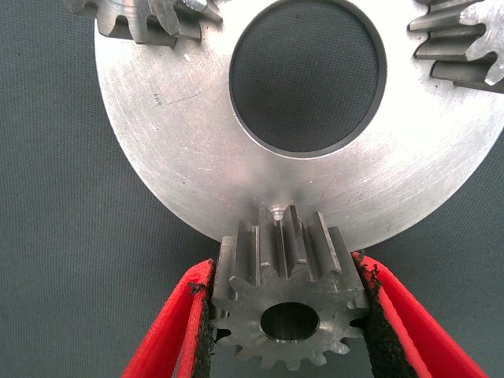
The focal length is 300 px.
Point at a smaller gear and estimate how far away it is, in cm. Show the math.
Position in the image: (288, 310)
Edge pixels: (214, 290), (363, 285)
Size in the image = sqrt((363 - 214)^2 + (290 - 285)^2) = 149 px
Real size: about 3.7 cm
Depth = focal length * real size / size in the image = 300 * 3.7 / 149 = 7.4 cm
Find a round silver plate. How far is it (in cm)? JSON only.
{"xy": [188, 157], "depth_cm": 11.2}
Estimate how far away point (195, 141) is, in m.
0.11
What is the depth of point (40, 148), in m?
0.12
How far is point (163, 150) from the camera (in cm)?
11.1
